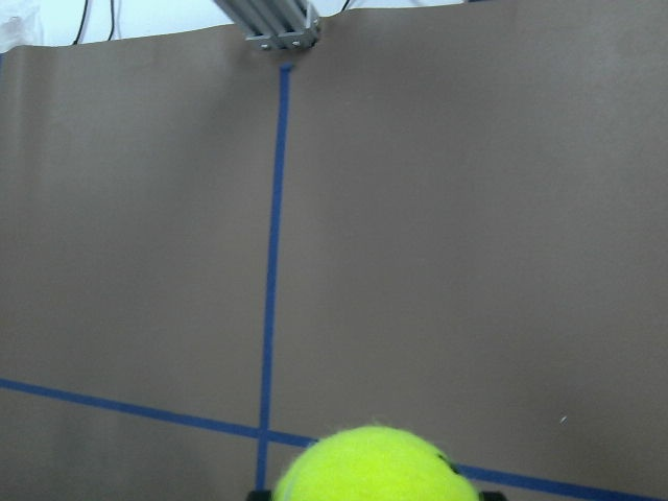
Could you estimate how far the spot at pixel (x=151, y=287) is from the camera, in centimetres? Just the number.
50.1
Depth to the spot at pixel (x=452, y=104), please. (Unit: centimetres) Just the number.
41.9
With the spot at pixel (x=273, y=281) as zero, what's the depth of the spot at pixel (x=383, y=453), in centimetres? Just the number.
-31.5
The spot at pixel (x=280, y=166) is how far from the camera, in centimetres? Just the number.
46.7
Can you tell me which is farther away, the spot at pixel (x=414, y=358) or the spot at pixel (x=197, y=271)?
spot at pixel (x=197, y=271)
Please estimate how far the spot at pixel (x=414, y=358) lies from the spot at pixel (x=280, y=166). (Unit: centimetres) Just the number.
21.9
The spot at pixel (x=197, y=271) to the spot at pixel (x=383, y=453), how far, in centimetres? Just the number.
37.6
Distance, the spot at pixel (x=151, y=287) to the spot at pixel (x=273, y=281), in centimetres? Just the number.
13.9
